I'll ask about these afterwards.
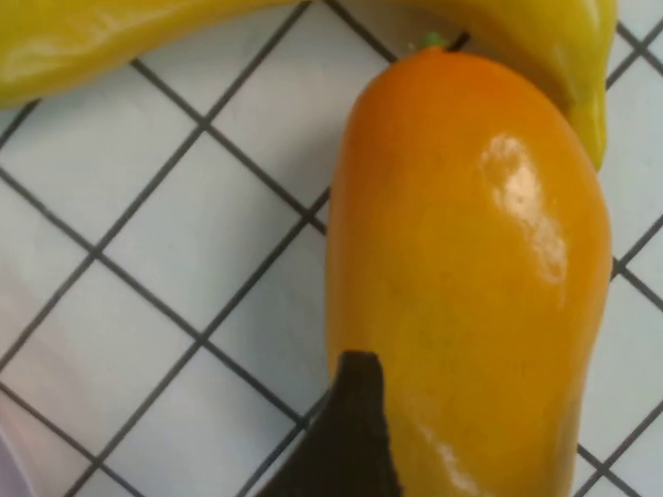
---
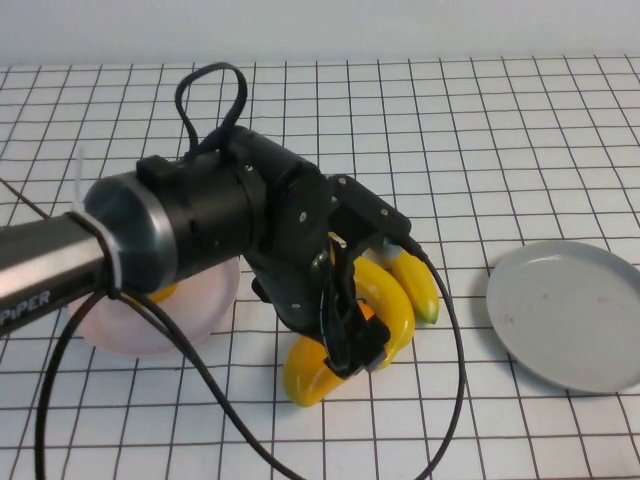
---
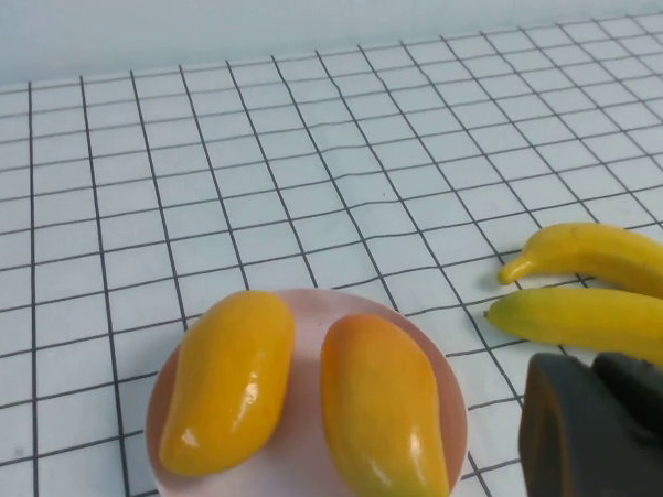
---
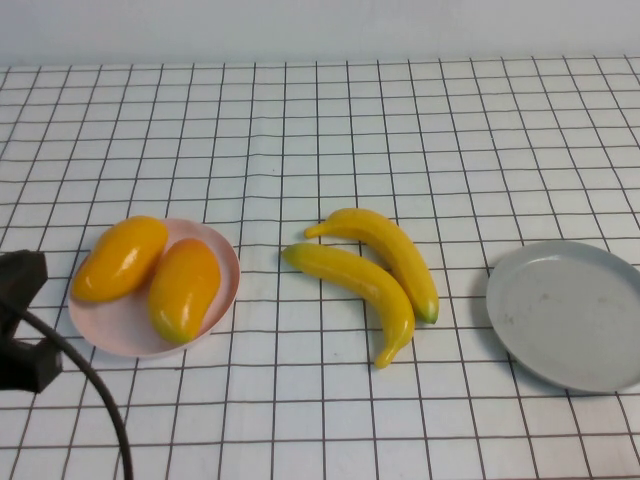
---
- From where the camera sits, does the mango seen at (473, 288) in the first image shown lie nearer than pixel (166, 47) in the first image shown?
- Yep
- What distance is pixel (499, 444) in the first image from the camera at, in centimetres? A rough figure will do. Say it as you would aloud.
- Fourteen centimetres
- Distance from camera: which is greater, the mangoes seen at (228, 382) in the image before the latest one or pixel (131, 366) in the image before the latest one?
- Pixel (131, 366) in the image before the latest one
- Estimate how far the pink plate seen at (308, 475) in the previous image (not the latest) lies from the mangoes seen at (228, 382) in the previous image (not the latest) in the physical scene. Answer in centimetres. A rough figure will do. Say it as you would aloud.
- Seven centimetres
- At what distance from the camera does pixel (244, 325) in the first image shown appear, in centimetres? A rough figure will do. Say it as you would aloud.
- Twenty centimetres
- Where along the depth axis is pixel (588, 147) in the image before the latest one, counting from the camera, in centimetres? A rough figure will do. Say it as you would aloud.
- Fifty-nine centimetres
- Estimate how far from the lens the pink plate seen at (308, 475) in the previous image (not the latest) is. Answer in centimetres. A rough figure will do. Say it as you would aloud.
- Thirty-seven centimetres
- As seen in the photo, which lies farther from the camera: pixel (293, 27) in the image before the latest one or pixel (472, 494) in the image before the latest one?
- Pixel (293, 27) in the image before the latest one
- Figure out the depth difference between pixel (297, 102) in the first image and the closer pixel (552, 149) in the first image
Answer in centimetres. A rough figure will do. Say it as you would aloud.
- Five centimetres
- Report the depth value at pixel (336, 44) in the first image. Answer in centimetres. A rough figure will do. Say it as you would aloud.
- Nineteen centimetres
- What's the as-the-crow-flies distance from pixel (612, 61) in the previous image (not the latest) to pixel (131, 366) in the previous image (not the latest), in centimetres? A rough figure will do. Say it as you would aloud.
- Fifty-six centimetres
